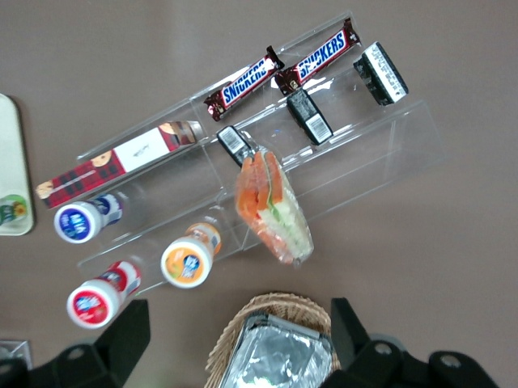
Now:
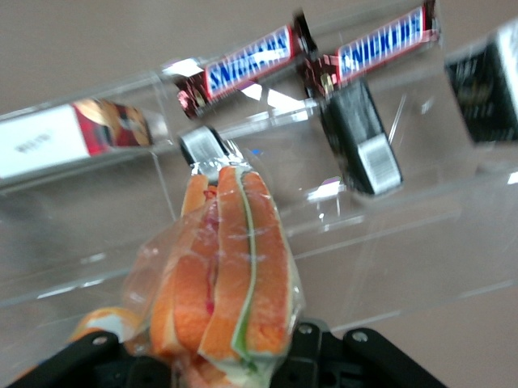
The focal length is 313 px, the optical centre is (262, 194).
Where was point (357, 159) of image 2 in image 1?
[306, 128]
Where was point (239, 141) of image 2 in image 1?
[247, 129]
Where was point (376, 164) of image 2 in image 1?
[317, 128]
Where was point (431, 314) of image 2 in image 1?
[393, 219]
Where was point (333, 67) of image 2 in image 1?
[295, 74]
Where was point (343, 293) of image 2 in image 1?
[332, 214]
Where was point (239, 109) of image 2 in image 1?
[244, 109]
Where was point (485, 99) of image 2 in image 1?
[371, 85]
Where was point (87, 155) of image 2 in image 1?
[169, 152]
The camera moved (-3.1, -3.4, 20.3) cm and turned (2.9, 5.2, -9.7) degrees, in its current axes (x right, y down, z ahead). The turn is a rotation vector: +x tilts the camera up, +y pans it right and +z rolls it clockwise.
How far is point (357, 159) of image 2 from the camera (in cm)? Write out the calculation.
Same point in image 1: (306, 128)
Lens distortion: small
Corrected for the turn = (306, 128) rotated by (-2.9, -5.2, 9.7) degrees = (286, 151)
Shift in x = 286 - 357 = -71 px
Pixels from centre = 286 - 262 = 24 px
Depth = (focal length * move right - pixels from centre * move ahead) / shift = (313 * (-3.1) - 24 * 20.3) / (-71) = (-970.3 - 487.2) / (-71) = -1457.5 / (-71) = 20.5 cm
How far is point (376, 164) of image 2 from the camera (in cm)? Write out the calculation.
Same point in image 1: (317, 128)
Lens distortion: small
Corrected for the turn = (317, 128) rotated by (-2.9, -5.2, 9.7) degrees = (297, 153)
Shift in x = 297 - 376 = -79 px
Pixels from centre = 297 - 262 = 35 px
Depth = (focal length * move right - pixels from centre * move ahead) / shift = (313 * (-3.1) - 35 * 20.3) / (-79) = (-970.3 - 710.5) / (-79) = -1680.8 / (-79) = 21.3 cm
